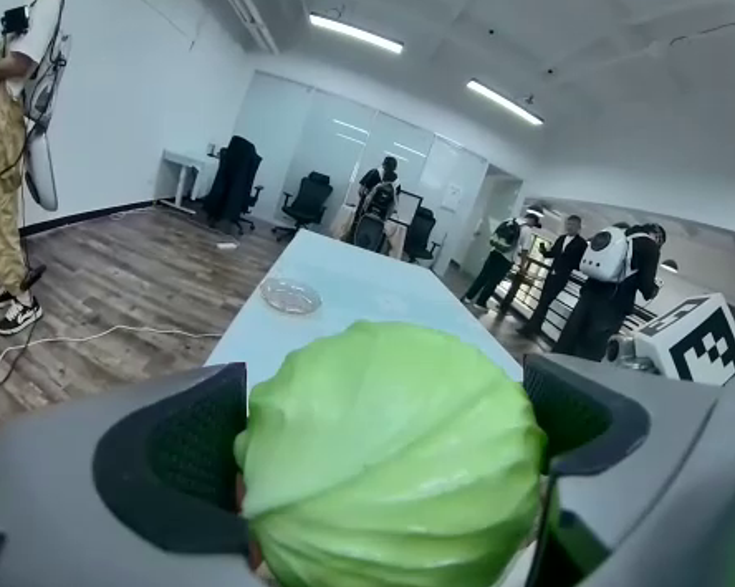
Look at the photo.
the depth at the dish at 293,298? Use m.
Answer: 0.63 meters
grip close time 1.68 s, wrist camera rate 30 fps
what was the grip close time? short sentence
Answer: The grip close time was 1.68 s.
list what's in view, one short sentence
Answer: A green cabbage-like object in a gripper, a clear round dish on a table, office chairs, several people, ceiling lights and a box with a black and white marker.
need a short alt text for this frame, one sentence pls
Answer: A gripper holds a pale green, ridged, round object above a light-coloured table in an office-like room with people in the background.
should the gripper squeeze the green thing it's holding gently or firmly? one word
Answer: Gently
